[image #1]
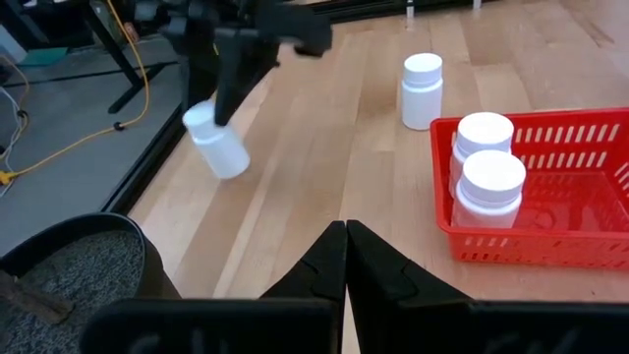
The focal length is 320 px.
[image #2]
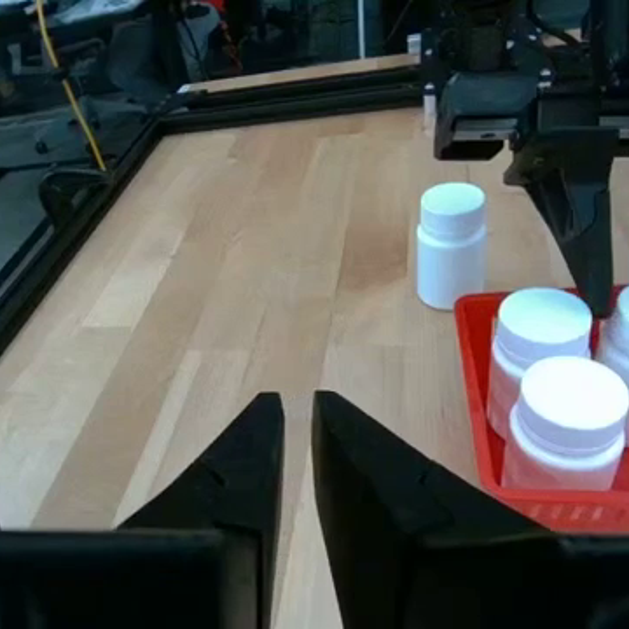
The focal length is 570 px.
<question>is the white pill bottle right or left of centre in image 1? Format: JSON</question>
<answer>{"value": "left"}</answer>
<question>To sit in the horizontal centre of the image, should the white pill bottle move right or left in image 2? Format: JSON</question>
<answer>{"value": "left"}</answer>
